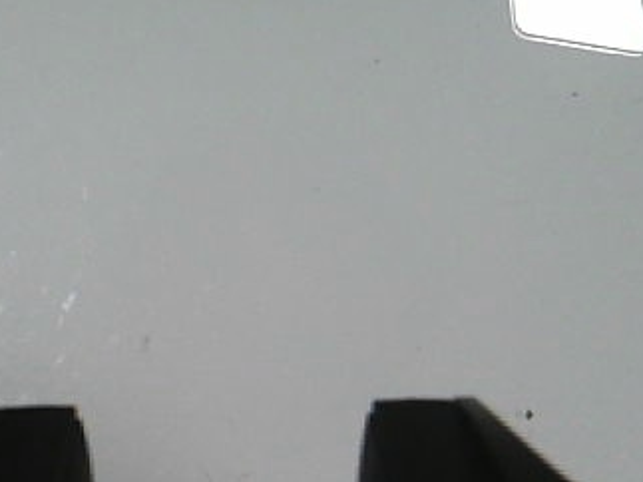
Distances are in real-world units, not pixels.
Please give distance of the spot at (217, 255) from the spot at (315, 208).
Approx. 5.0 cm

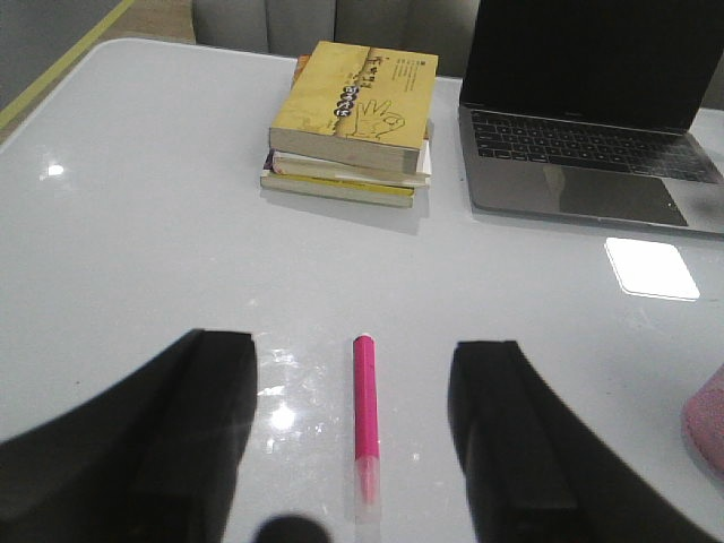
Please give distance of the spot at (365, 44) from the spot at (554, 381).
Approx. 77.5 cm

